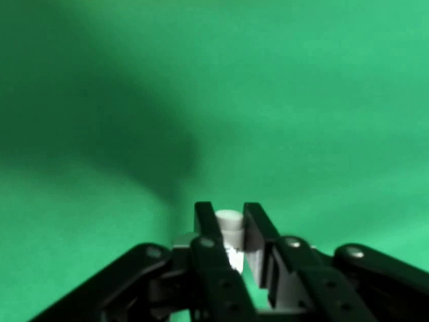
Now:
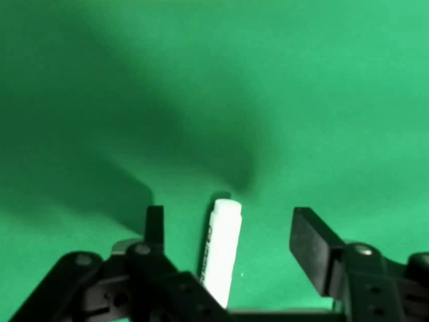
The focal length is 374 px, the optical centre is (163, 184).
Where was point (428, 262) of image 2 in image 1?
on the gripper
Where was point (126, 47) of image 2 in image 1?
[82, 22]
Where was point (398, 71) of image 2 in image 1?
[345, 54]
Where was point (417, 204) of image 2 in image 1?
[368, 182]
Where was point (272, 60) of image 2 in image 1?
[223, 40]
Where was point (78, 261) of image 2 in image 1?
on the gripper
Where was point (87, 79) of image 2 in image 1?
[44, 51]
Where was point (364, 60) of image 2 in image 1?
[312, 43]
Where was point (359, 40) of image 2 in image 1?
[307, 23]
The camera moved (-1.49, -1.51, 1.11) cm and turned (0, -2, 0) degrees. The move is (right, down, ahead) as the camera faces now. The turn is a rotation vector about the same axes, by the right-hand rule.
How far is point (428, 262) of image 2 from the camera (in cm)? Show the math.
Same point in image 1: it moves with the camera, so can't triangulate
Depth by eye ≈ 11.4 cm
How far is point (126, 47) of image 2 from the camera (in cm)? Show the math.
Same point in image 1: (82, 22)
Lens distortion: small
Without the rotation = (82, 22) rotated by (0, 2, 0) degrees = (96, 23)
Shift in x = 96 - 126 = -30 px
Pixels from centre = 96 - 163 = -67 px
Depth = (focal length · move right - pixels from centre · move ahead) / shift = (374 · (-1.49) - (-67) · 1.11) / (-30) = (-557.26 - (-74.37)) / (-30) = -482.89 / (-30) = 16.1 cm
